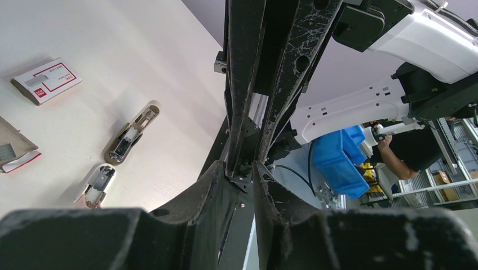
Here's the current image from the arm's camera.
Q1. Determine whether the staple box located at (46, 80) is within 130 mm of the end-effector fingertips.
A1. No.

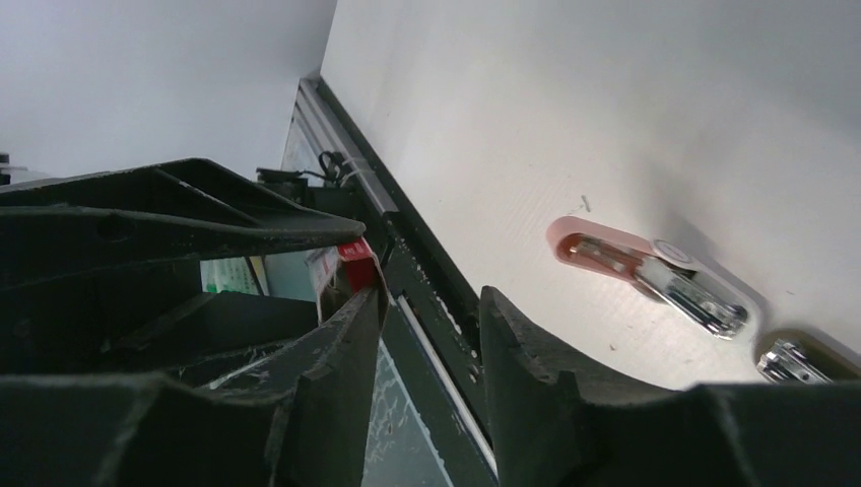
Q2. Determine whether the stapler located at (650, 274) is within 100 mm of the end-effector fingertips.
A2. No.

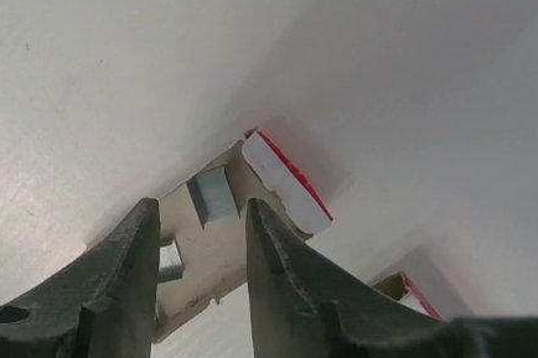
Q3. Determine whether the open box tray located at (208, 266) is within 55 mm of the end-effector fingertips.
A3. Yes.

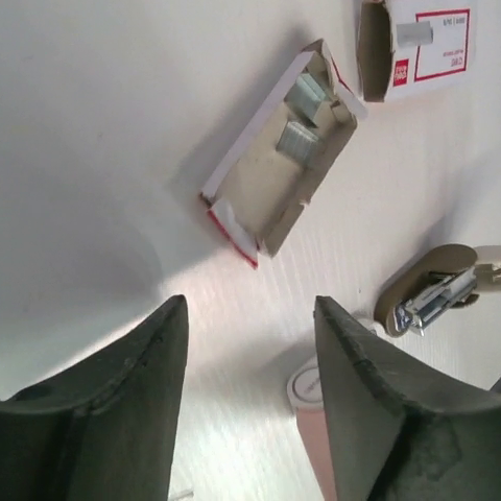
Q4. Determine whether the staples is within 30 mm of the end-effector fingertips.
A4. No.

